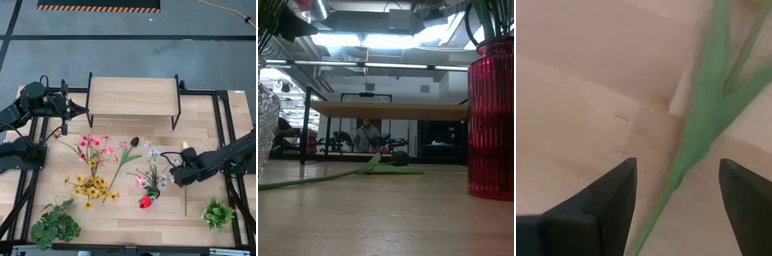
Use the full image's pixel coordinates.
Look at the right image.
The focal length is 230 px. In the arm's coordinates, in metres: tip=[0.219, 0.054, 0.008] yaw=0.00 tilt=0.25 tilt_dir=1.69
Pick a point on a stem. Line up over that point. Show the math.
Stem: pixel (682, 167)
Spot straight below the gripper: (678, 155)
Offset right in the image ≈ 0.003 m
Offset up in the image ≈ -0.007 m
Image right, in the arm's axes = (cos(yaw), sin(yaw)) = (cos(0.00), sin(0.00)) = (1.000, 0.000)
Image up, in the arm's axes = (-sin(yaw), cos(yaw)) = (0.000, 1.000)
Move = offset right * image right + offset up * image up = 0.003 * (1.000, 0.000) + (-0.007) * (0.000, 1.000) = (0.003, -0.007) m
Goal = tip + move = (0.219, 0.054) + (0.003, -0.007) = (0.222, 0.047) m
Length of the move = sqrt(0.003^2 + (-0.007)^2) = 0.008 m
Lined up before the move (within 0.02 m)? 0.008 < 0.02, so yes
